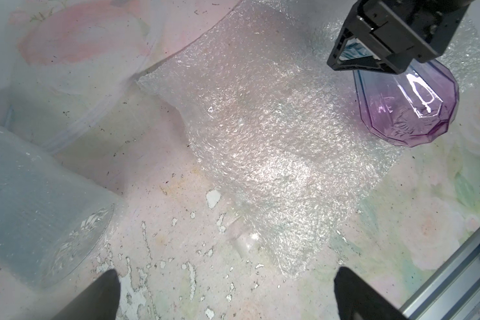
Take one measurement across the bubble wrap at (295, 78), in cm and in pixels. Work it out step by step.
True size ≈ 30.1 cm
Opposite edges: (237, 7), (379, 180)
Size in the image = sqrt((379 - 237)^2 + (180 - 7)^2) = 224 px
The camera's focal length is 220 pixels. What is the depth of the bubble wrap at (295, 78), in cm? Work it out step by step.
Distance = focal length * true size / size in the image = 220 * 30.1 / 224 = 29.6 cm
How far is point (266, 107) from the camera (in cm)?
29.6
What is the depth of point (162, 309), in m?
0.254
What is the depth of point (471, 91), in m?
0.338
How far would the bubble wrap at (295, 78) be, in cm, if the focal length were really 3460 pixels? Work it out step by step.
Distance = focal length * true size / size in the image = 3460 * 30.1 / 224 = 464.9 cm
